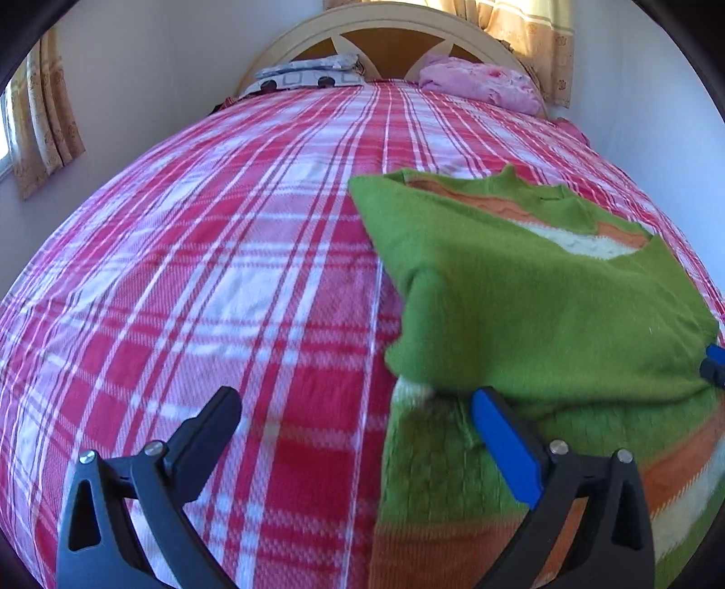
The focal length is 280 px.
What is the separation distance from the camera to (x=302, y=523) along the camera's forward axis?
0.08m

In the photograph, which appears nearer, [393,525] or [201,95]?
[393,525]

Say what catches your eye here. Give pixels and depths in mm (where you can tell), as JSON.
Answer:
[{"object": "bed", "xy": [203, 272], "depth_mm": 173}, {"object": "patterned pillow", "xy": [307, 75], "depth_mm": 949}, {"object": "white wall", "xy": [657, 114]}, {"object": "cream headboard", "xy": [385, 26]}, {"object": "small knitted sweater", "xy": [534, 307], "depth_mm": 116}]

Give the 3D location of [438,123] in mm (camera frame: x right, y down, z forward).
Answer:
(169, -367, 443)

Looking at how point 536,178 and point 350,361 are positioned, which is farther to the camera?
point 536,178

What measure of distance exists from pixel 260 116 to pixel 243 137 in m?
0.24

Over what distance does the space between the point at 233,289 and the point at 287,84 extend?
131.8cm

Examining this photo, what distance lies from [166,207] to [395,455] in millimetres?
328

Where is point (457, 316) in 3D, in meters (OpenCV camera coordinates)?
(0.045, 0.004, 0.113)

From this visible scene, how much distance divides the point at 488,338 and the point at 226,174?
32.6cm

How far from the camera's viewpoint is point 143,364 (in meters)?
0.13

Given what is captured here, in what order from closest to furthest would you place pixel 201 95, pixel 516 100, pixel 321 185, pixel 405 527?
pixel 405 527, pixel 321 185, pixel 516 100, pixel 201 95

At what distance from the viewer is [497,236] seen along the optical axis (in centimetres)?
14.4

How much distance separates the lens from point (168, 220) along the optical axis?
0.23 metres

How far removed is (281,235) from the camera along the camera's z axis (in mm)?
195

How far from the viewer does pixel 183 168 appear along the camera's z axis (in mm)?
334

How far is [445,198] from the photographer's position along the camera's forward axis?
0.564 ft

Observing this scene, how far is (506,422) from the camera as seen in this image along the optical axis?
0.251 ft
